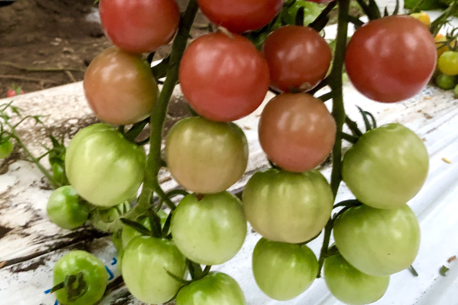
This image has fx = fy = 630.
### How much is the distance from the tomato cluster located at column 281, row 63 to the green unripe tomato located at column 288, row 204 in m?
0.048 metres.

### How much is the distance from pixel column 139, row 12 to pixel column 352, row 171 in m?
0.093 metres.

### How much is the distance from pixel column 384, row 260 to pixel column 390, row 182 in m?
0.031 metres.

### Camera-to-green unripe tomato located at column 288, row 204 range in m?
0.211 metres.

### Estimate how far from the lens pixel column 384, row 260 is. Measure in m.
0.224 metres.

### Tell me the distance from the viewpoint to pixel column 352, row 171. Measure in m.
0.221 metres.

